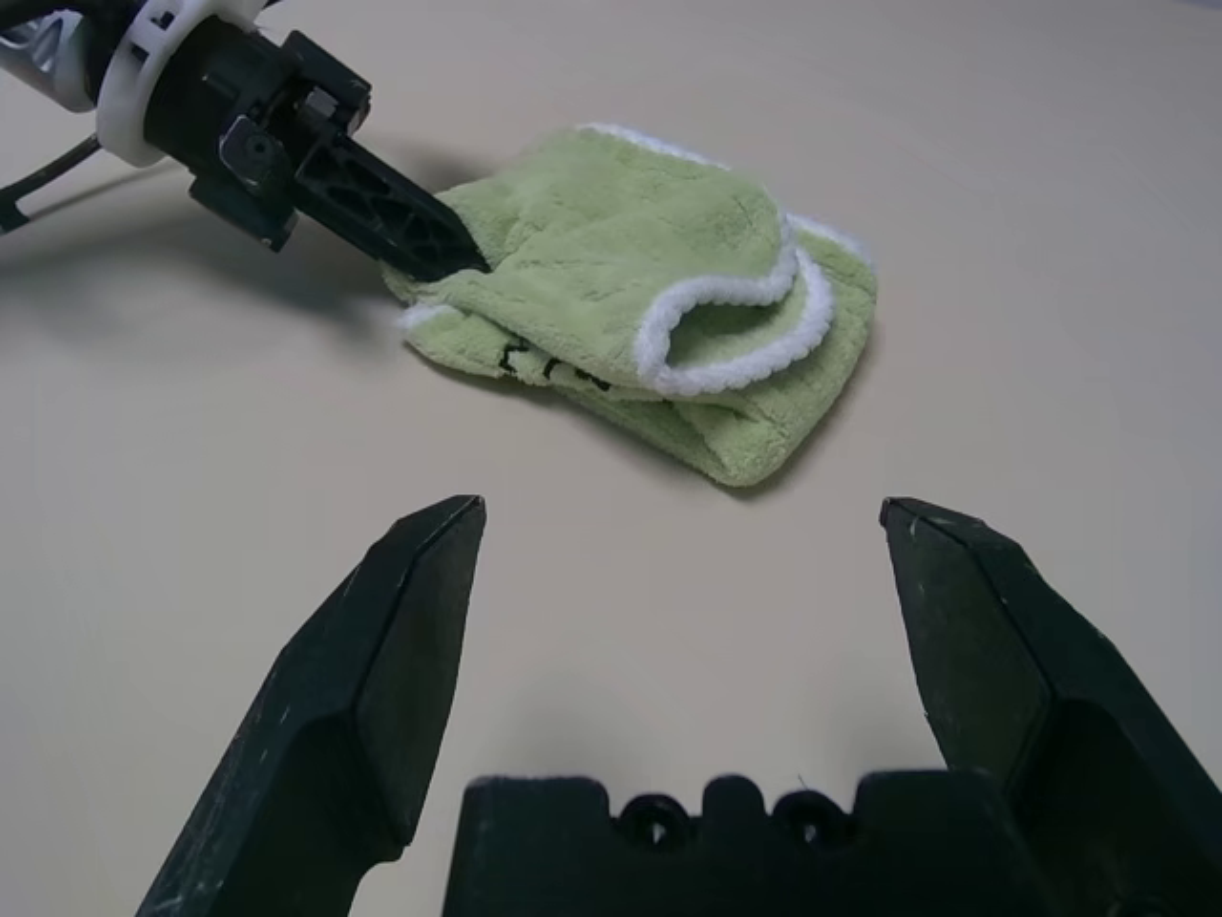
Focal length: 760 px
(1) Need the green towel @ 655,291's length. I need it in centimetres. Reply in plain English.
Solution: The longest measurement of the green towel @ 655,291 is around 15 centimetres.
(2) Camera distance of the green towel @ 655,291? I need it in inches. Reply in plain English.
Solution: The z-distance from the camera to the green towel @ 655,291 is 9 inches.
